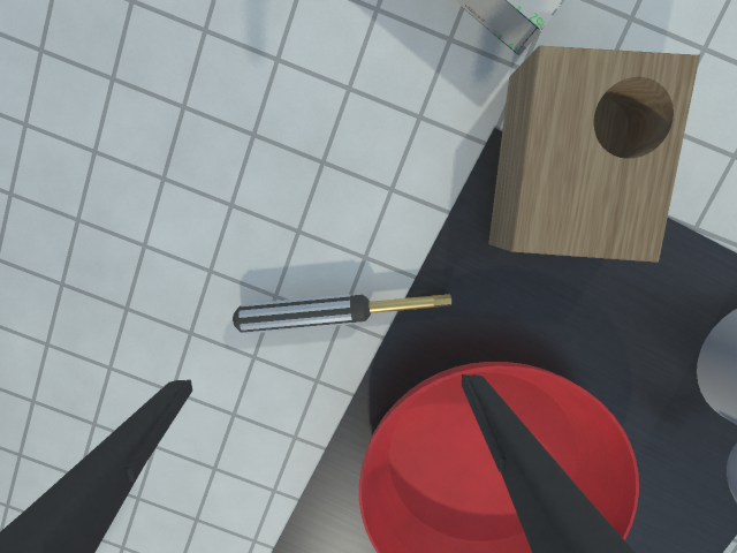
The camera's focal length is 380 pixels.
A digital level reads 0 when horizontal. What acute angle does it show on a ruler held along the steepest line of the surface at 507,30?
Roughly 89°
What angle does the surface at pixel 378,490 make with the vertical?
Roughly 33°
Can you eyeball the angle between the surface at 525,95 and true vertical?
Roughly 0°
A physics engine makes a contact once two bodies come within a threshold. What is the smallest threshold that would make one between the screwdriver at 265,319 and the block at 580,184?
Roughly 3.5 cm
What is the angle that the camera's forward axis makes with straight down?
Roughly 10°
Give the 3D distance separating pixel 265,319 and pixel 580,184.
Roughly 16.8 cm
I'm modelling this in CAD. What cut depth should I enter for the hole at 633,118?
Roughly 3.0 cm
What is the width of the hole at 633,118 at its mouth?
Roughly 3.3 cm
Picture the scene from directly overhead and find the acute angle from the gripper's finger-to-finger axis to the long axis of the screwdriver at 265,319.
Roughly 6°
